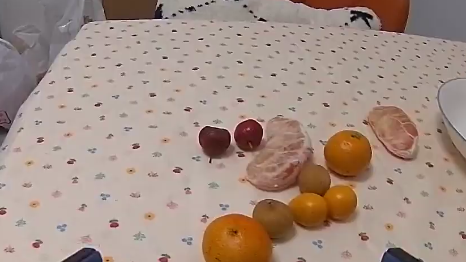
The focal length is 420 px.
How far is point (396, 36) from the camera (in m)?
0.63
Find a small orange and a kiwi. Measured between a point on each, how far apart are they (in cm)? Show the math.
Small orange: at (347, 153), depth ≈ 32.8 cm
Kiwi: at (271, 214), depth ≈ 27.5 cm
Difference across the image ≈ 7.5 cm
Depth difference = 32.8 - 27.5 = 5.3 cm
Total distance = √(difference across the image² + depth difference²) = √(7.5² + 5.3²) = 9.2 cm
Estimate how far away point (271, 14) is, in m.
0.83
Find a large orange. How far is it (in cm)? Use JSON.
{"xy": [236, 247], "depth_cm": 23.7}
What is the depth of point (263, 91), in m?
0.44
